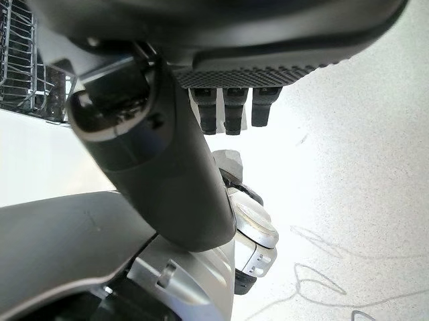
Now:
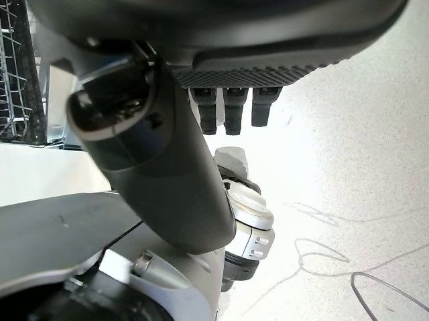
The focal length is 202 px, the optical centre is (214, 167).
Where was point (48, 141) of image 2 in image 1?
[64, 119]
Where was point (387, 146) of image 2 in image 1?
[397, 181]
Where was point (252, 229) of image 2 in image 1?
[256, 246]
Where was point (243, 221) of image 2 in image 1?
[249, 235]
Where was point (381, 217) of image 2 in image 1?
[379, 250]
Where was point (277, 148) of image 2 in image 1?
[287, 164]
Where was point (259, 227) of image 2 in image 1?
[263, 245]
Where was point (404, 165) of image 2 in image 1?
[411, 203]
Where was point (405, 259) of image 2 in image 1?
[396, 297]
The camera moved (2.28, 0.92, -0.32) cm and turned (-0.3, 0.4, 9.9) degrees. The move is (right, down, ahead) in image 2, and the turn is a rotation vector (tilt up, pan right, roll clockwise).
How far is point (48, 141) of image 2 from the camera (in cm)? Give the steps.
Same point in image 1: (64, 119)
Lens distortion: small
Without the rotation = (64, 119) rotated by (0.3, -0.4, -9.9) degrees = (56, 144)
Disparity in x = 56 - 48 = 8 px, too small to triangulate
Estimated depth ~ 53.2 cm
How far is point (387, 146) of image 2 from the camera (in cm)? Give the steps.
Same point in image 1: (397, 181)
Lens distortion: small
Without the rotation = (397, 181) rotated by (0.3, -0.4, -9.9) degrees = (394, 149)
Disparity in x = 394 - 387 = 7 px, too small to triangulate
Estimated depth ~ 68.8 cm
